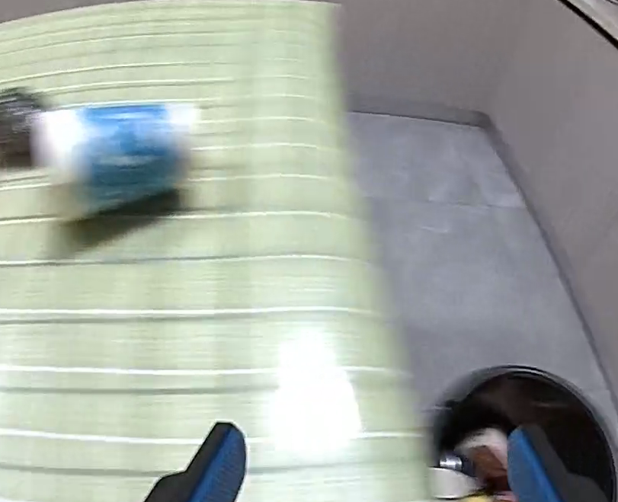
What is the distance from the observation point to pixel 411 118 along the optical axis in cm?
199.7

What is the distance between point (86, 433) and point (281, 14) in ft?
1.565

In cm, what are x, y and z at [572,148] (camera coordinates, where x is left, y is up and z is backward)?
(-87.4, 37.6, -137.6)

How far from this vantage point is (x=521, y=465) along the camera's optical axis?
96 mm

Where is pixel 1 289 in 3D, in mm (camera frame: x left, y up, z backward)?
(179, -16, -227)

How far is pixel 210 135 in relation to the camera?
1.080 feet

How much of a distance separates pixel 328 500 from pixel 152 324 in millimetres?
120

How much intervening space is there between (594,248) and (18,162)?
149.4cm

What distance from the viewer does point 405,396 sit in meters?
0.218

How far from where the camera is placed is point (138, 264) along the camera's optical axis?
0.248m

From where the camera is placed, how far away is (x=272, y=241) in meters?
0.267

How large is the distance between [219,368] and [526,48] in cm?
185.8

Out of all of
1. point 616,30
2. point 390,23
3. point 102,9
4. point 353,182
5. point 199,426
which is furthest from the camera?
point 390,23

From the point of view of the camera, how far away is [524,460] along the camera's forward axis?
0.094 meters

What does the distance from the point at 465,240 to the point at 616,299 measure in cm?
55.8

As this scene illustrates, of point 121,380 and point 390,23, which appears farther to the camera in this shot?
point 390,23

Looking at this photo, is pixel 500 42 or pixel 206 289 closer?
pixel 206 289

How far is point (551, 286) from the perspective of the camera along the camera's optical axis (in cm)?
145.5

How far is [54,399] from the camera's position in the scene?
0.192 meters

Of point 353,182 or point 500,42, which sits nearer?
point 353,182

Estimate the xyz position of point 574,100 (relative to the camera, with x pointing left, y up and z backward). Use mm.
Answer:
(-872, 545, -1345)

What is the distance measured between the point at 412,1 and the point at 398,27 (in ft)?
0.405

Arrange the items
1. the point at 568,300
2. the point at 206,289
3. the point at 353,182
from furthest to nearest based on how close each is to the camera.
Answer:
1. the point at 568,300
2. the point at 353,182
3. the point at 206,289
